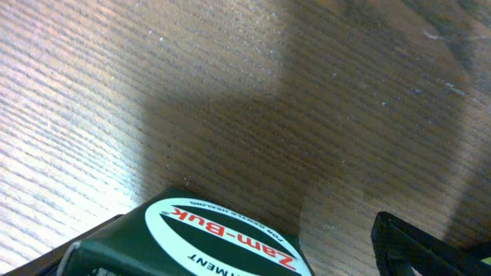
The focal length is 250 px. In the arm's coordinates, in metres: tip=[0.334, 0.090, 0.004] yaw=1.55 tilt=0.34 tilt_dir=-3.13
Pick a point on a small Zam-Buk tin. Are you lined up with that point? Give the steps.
Small Zam-Buk tin: at (215, 238)
Going straight down, the gripper lands at: (244, 226)
Offset right in the image ~ -0.009 m
Offset up in the image ~ 0.004 m
Image right, in the arm's axes = (cos(yaw), sin(yaw)) = (cos(1.55), sin(1.55)) = (0.021, 1.000)
Image up, in the arm's axes = (-sin(yaw), cos(yaw)) = (-1.000, 0.021)
Move = offset right * image right + offset up * image up = -0.009 * (0.021, 1.000) + 0.004 * (-1.000, 0.021) = (-0.004, -0.009) m
New position = tip + move = (0.334, 0.090) + (-0.004, -0.009) = (0.330, 0.081) m
Distance to move = sqrt((-0.004)**2 + (-0.009)**2) = 0.010 m
Lined up (within 0.02 m)? 0.010 < 0.02, so yes
